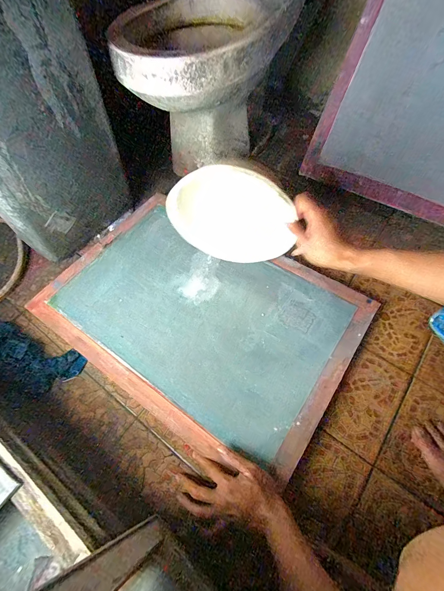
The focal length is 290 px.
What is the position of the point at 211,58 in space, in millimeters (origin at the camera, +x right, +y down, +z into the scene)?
(-21, -474, 589)

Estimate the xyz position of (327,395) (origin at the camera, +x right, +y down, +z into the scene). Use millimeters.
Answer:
(197, 188, 550)

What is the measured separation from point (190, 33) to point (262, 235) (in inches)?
28.93

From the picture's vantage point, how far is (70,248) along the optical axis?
0.785m

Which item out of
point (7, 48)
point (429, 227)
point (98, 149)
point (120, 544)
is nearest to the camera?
point (120, 544)

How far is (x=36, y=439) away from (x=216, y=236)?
505 millimetres

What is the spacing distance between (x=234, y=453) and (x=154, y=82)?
74.4 cm

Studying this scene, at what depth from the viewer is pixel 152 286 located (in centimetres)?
70.2

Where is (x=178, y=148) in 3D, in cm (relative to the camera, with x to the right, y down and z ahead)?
(-13.3, -45.1, 90.0)

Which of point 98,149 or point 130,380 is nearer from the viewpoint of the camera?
point 130,380

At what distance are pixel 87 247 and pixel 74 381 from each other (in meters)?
0.378

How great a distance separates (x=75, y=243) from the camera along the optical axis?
0.783 m

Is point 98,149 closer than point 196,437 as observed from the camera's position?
No

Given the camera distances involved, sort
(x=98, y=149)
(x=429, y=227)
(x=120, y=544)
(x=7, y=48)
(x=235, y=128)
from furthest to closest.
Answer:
(x=235, y=128) > (x=429, y=227) > (x=98, y=149) > (x=7, y=48) > (x=120, y=544)

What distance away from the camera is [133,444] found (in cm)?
54.4

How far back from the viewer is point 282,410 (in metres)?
0.544

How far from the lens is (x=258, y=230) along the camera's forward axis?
547 millimetres

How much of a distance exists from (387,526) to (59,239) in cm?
87.9

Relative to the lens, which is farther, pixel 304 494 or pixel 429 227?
pixel 429 227

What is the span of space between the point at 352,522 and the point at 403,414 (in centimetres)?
20.9

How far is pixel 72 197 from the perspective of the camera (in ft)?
2.292

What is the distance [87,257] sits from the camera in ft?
2.546

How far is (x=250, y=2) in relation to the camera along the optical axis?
0.793 meters
